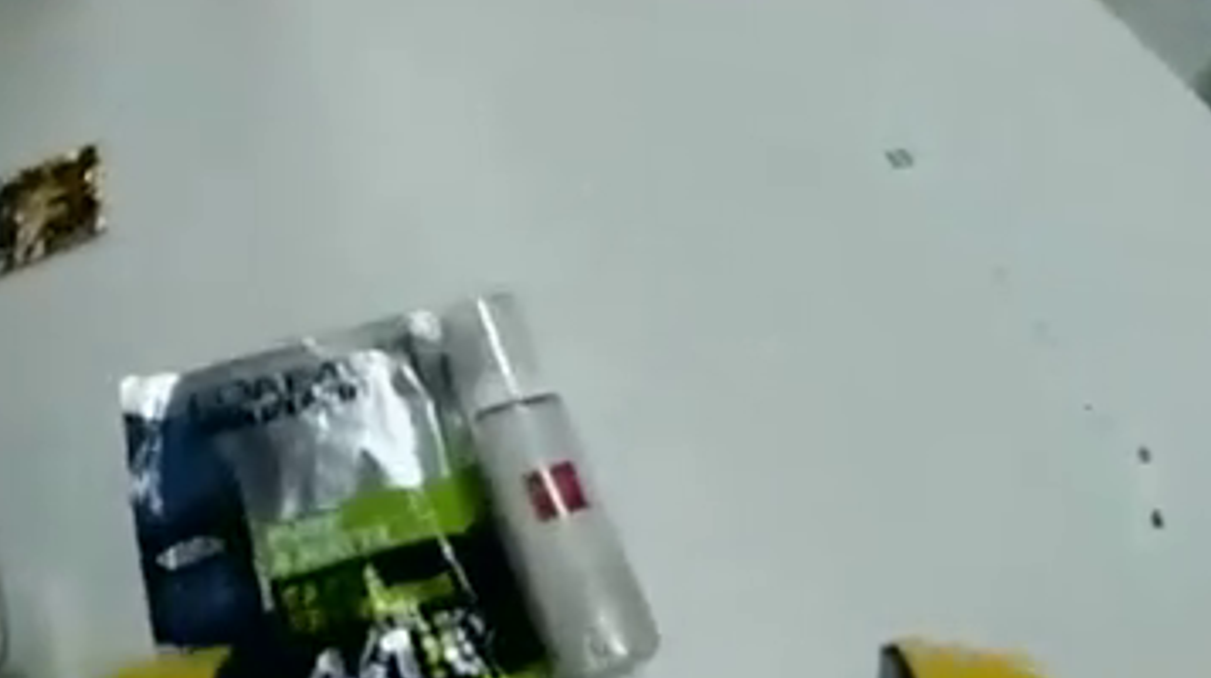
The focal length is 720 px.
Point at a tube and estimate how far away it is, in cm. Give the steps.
Location: (558, 530)
Edges: (498, 508), (586, 471)
Apparent span = sqrt((586 - 498)**2 + (508 - 471)**2) = 95 px
Physical span ~ 2.7 cm
Distance from the camera = focal length * physical span / apparent span = 720 * 2.7 / 95 = 20.5 cm
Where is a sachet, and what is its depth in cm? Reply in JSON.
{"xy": [337, 577], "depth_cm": 19.8}
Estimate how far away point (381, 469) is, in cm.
21.8
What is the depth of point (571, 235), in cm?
28.2
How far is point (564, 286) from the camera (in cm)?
26.8
